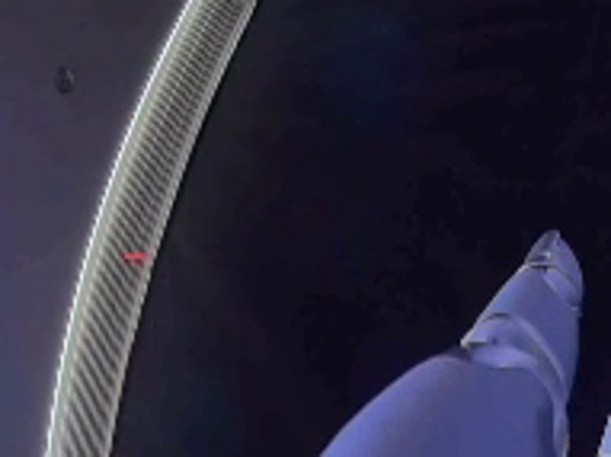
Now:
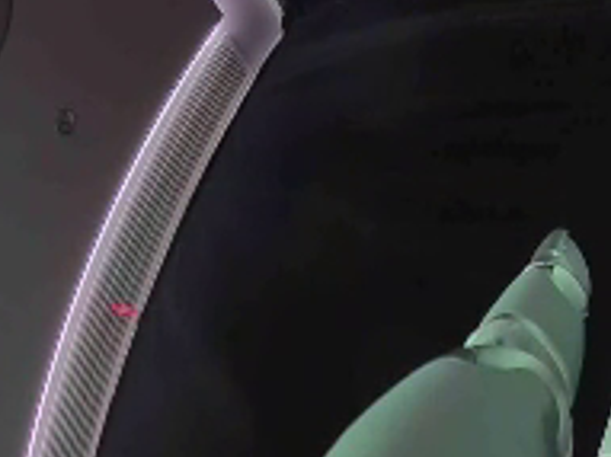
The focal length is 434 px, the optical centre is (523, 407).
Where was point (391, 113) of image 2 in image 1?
[395, 28]
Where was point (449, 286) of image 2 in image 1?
[463, 189]
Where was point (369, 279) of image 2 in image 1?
[383, 190]
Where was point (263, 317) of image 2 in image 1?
[278, 240]
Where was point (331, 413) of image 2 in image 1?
[352, 323]
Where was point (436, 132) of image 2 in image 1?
[442, 43]
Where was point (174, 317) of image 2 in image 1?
[187, 255]
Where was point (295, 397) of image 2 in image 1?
[316, 312]
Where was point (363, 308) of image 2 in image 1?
[378, 219]
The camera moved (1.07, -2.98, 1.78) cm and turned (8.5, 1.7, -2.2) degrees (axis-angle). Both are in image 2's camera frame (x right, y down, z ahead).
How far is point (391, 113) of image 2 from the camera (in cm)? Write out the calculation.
Same point in image 1: (395, 28)
Lens distortion: too large to triangulate
Depth by eye ~ 86.8 cm
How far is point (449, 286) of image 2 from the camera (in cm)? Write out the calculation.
Same point in image 1: (463, 189)
Lens distortion: too large to triangulate
Depth by eye ~ 68.1 cm
